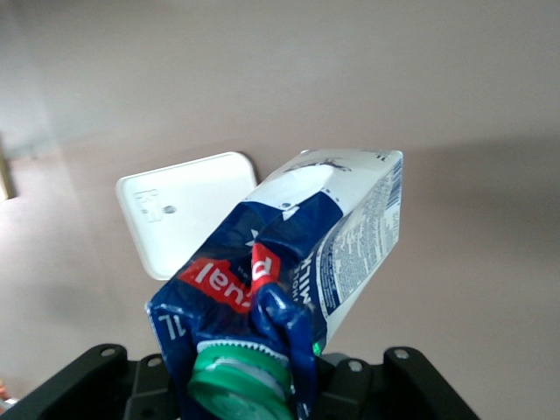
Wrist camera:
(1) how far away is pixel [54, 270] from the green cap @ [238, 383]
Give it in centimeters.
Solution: Estimated: 97.7 centimeters.
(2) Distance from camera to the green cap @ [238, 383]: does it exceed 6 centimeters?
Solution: Yes.
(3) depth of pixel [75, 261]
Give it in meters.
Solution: Roughly 0.815 meters from the viewpoint.
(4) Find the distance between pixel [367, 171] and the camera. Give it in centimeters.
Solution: Estimated at 16.2 centimeters.
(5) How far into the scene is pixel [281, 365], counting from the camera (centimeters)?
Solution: The camera is 9.2 centimeters from pixel [281, 365].
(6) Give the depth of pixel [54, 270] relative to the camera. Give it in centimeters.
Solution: 86.7 centimeters, roughly.
